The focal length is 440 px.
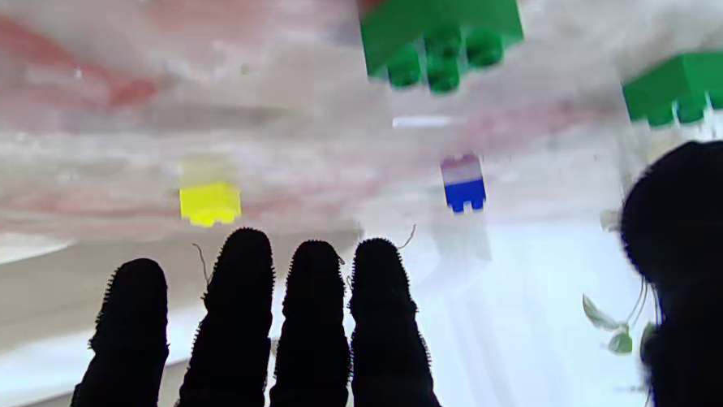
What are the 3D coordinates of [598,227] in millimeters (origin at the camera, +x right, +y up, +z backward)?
(424, -44, -869)

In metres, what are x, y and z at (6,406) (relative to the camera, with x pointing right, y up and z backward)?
(-0.320, -0.184, -0.351)

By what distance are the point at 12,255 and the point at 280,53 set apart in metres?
0.402

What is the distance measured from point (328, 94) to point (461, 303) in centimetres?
55.3

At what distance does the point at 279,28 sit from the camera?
0.136 metres

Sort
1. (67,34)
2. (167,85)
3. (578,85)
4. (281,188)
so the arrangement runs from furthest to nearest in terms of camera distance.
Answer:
(281,188)
(578,85)
(167,85)
(67,34)

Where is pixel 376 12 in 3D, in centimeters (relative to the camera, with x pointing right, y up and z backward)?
(0.4, 5.7, -13.6)

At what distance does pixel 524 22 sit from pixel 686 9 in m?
0.057

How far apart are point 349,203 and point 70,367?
308 mm

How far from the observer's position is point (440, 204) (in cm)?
47.0

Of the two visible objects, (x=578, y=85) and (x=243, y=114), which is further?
(x=578, y=85)

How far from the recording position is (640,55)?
0.198 meters

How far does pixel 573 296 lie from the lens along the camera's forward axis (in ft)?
2.599

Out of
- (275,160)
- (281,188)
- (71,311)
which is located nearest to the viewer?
(275,160)

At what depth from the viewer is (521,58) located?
18.4 cm

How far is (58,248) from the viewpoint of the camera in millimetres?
407

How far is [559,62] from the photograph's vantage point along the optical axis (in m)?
0.192

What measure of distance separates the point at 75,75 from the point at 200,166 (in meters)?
0.113

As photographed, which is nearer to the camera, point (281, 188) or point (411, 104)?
point (411, 104)

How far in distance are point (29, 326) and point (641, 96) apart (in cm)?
49.5

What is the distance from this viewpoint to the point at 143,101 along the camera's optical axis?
0.543 ft

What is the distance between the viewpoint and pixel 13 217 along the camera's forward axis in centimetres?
29.2

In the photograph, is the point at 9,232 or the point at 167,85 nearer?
the point at 167,85
